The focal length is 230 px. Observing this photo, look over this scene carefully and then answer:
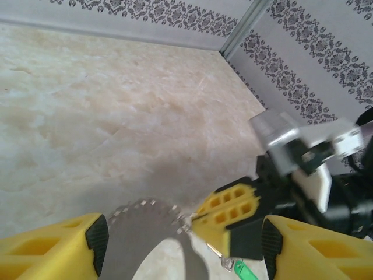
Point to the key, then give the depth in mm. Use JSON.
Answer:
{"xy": [244, 270], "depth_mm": 333}

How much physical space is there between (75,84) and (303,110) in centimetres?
64.0

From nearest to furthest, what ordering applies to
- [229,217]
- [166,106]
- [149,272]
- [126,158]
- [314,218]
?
1. [314,218]
2. [229,217]
3. [149,272]
4. [126,158]
5. [166,106]

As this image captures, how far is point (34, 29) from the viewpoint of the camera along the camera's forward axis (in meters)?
0.424

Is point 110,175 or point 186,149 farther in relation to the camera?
point 186,149

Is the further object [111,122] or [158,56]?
[158,56]

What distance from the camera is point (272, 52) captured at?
743 mm

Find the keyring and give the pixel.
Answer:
[228, 263]

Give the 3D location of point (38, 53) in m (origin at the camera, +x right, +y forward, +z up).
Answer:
(-0.252, 0.395, 0.153)

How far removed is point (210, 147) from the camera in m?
0.470

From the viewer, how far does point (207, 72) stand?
2.165 feet

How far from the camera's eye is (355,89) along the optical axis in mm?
600

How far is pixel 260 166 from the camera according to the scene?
0.234 m

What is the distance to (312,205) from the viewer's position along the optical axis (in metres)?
0.178

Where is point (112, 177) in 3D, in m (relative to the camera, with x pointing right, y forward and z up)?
(-0.101, 0.327, -0.051)

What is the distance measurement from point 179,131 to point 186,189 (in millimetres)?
124

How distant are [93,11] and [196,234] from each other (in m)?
0.511

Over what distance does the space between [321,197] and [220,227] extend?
0.082 m

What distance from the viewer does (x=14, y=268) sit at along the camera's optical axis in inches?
2.35
